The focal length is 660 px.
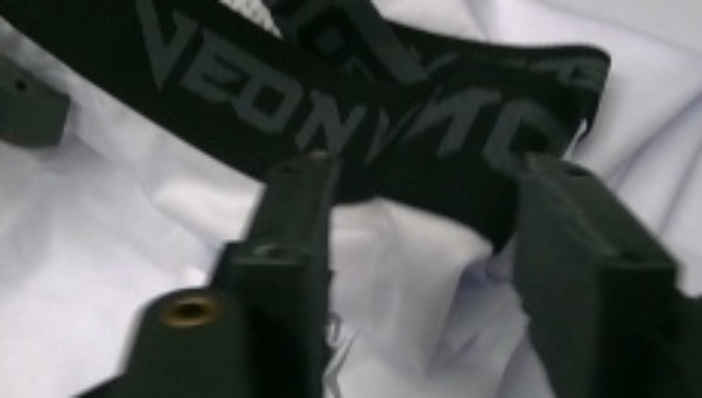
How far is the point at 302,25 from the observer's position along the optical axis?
176 millimetres

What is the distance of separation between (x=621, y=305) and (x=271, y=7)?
132 mm

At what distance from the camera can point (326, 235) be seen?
8.6cm

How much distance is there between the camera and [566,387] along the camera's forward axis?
0.260 ft

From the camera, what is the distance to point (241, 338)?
0.220 ft

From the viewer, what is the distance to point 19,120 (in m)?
0.176

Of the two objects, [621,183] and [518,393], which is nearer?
[518,393]

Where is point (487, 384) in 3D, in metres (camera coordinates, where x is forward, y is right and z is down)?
(0.137, 0.028, 0.038)

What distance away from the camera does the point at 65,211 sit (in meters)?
0.196

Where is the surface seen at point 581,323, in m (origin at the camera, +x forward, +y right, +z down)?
(0.074, 0.026, 0.014)

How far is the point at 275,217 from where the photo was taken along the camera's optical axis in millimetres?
84

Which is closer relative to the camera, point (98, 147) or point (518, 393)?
point (518, 393)

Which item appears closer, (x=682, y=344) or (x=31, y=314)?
(x=682, y=344)

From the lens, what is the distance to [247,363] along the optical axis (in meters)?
0.065

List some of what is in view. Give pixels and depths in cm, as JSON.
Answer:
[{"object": "lettered waistband", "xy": [326, 110], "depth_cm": 17.1}]

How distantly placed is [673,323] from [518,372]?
0.247 feet

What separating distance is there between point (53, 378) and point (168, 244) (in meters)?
0.043

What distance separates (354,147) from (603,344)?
0.107m
